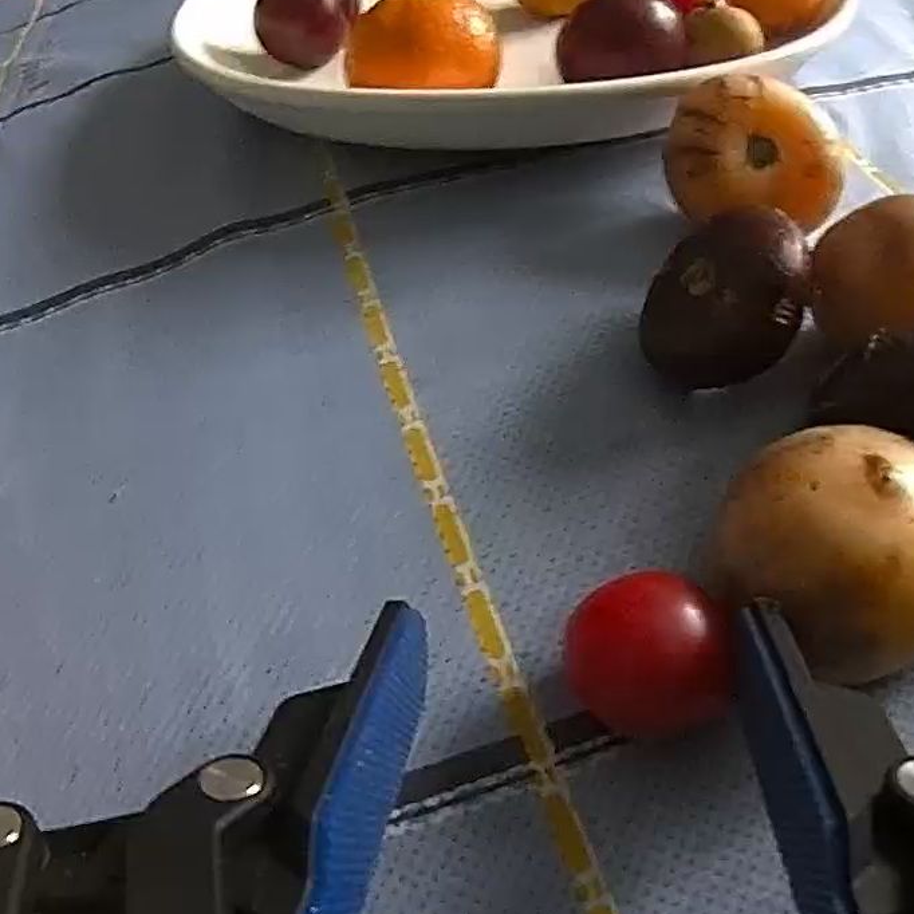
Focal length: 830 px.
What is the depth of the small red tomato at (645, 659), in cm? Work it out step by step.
Actual span ~ 2.5 cm
Endpoints: (645, 570), (645, 735)
Span in the image = 735 - 570 = 165 px
Distance = focal length * actual span / span in the image = 830 * 2.5 / 165 = 12.6 cm
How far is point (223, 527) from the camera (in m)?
0.16
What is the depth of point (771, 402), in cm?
17.9
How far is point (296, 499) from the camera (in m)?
0.16
